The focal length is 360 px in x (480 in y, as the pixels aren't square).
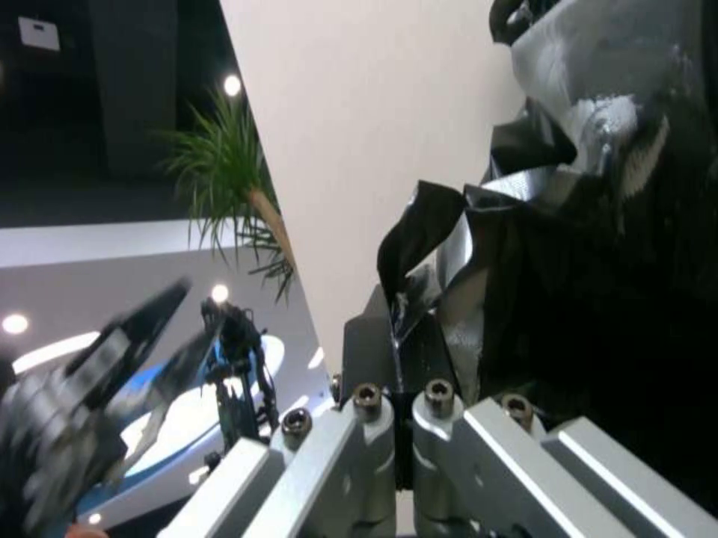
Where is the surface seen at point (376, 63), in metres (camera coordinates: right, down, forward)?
(0.027, -0.226, 0.528)

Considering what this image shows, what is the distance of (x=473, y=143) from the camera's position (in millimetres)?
377

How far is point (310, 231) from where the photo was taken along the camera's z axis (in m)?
0.774

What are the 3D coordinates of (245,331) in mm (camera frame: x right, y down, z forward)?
(-387, 158, 1252)

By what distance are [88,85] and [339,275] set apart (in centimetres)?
370.6

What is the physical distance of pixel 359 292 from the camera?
0.587 m

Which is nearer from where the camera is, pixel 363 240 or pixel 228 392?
pixel 363 240

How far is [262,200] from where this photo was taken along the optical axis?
1429mm

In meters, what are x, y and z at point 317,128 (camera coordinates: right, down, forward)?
(-0.079, -0.208, 0.710)

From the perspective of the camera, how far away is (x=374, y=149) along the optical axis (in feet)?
1.791

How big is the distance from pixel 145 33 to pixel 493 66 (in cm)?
328.0

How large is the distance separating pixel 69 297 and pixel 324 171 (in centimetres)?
322.4

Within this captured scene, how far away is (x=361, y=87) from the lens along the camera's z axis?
1.861 feet

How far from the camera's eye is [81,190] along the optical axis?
320.4cm

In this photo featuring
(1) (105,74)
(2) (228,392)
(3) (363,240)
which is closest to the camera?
(3) (363,240)

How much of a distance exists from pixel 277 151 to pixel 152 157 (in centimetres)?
316.8

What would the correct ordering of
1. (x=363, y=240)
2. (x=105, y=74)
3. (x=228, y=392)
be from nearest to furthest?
1. (x=363, y=240)
2. (x=228, y=392)
3. (x=105, y=74)

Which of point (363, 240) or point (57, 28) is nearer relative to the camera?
point (363, 240)

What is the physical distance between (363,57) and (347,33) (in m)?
0.064

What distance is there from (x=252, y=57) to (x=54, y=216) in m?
2.984

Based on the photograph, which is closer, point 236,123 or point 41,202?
point 236,123

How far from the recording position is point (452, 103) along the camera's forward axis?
40.1 centimetres

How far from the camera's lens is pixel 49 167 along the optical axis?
3.162m
